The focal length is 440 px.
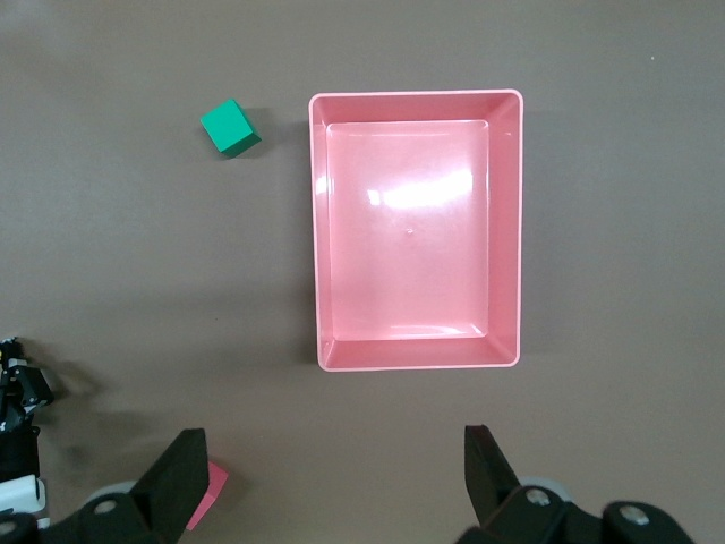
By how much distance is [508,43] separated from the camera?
571mm

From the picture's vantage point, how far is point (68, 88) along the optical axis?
581mm

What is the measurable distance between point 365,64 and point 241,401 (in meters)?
0.499

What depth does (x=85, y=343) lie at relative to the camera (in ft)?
2.047

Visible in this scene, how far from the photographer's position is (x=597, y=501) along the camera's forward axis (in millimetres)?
650

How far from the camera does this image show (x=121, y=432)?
2.100ft

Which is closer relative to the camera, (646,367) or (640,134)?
(640,134)

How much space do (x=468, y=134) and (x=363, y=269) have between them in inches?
9.07

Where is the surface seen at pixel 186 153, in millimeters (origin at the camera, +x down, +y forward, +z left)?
(-163, 591, 242)

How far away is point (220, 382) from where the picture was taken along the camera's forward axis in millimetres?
630

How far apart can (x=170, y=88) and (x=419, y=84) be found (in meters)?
0.332

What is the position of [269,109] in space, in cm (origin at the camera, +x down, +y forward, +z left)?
(-22.0, 58.3, 12.8)

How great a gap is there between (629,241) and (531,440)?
315 millimetres

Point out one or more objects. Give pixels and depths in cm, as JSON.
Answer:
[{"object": "pink bin", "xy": [417, 363], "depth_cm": 53.7}]

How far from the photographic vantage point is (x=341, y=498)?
0.652 m

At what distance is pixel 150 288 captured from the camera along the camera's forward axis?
24.17 inches

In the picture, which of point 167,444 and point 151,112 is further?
point 167,444
